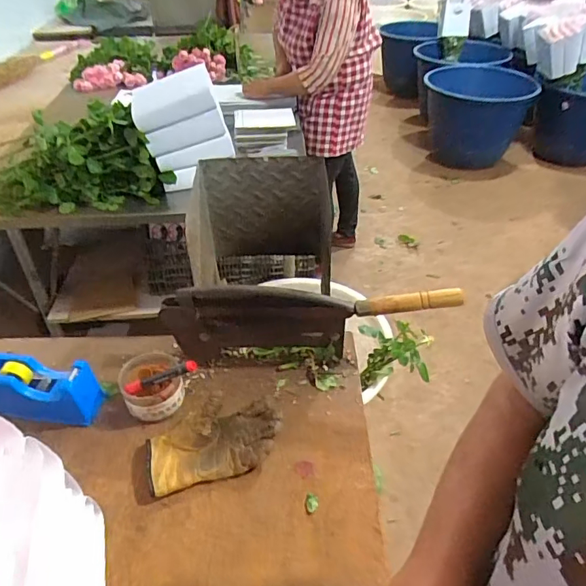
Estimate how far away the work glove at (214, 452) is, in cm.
75.9
